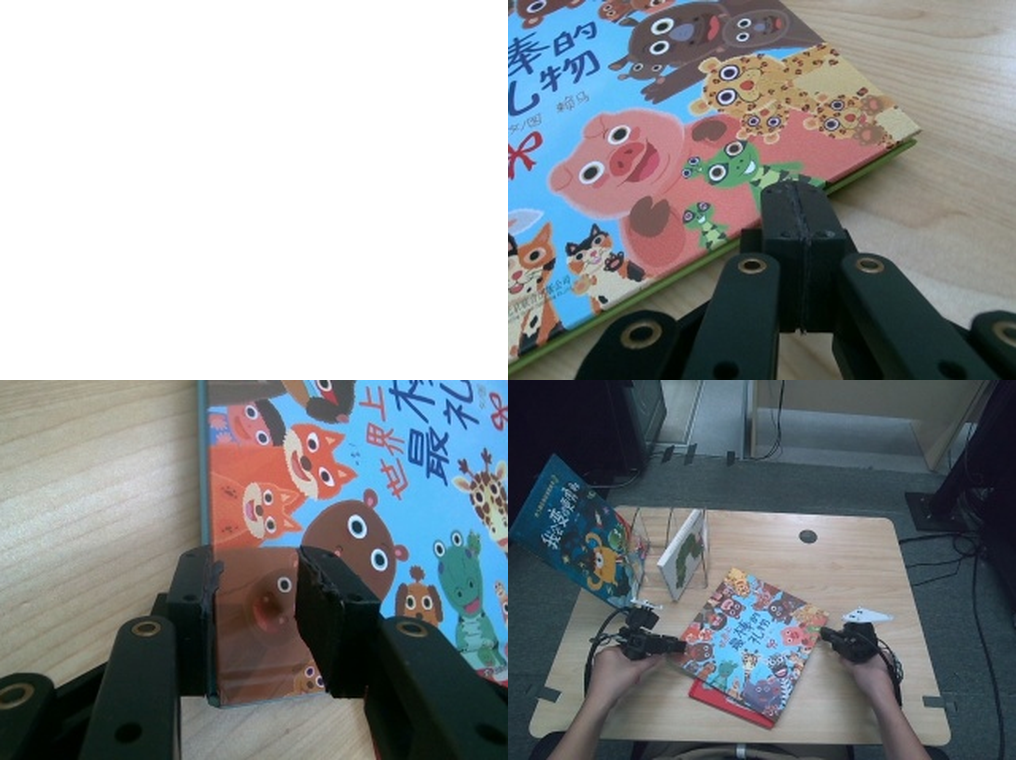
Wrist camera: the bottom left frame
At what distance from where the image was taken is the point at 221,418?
0.106m

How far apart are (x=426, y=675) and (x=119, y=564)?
0.296ft

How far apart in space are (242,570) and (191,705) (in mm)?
50

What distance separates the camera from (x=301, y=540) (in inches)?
4.52

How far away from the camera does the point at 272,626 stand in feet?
0.341

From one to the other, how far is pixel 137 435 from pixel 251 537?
0.058 m

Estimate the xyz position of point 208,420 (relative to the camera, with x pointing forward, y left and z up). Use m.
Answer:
(0.104, 0.014, 0.046)

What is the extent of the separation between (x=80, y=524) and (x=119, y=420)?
0.041 m

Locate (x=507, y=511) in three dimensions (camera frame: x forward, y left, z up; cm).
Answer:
(18.8, -12.9, 3.1)

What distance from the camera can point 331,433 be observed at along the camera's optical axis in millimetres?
131

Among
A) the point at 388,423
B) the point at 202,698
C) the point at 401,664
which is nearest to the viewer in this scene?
the point at 401,664

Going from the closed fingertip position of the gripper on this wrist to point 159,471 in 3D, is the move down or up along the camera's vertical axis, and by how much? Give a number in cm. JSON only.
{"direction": "up", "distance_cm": 3.8}

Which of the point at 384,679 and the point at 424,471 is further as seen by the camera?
the point at 424,471

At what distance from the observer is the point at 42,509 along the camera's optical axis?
0.101 m

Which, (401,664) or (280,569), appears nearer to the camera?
(401,664)

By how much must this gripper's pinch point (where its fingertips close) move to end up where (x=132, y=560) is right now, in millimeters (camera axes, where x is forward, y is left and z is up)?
(0, 40, 5)

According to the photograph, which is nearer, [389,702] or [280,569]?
[389,702]

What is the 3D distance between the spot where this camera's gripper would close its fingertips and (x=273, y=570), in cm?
0.8

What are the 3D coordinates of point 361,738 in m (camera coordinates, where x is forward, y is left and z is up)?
(0.147, -0.044, -0.070)

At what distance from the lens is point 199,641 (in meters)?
0.075

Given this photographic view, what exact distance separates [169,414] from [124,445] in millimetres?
23

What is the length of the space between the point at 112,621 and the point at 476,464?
0.613ft

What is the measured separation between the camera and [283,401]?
0.401 ft

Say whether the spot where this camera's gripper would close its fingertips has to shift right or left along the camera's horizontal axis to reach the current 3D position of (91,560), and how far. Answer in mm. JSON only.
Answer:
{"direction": "left", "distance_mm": 51}

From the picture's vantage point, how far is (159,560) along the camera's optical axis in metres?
0.117

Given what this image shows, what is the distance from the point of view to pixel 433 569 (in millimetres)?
149

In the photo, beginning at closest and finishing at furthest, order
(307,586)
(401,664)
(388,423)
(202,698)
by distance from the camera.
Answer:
(401,664), (307,586), (202,698), (388,423)
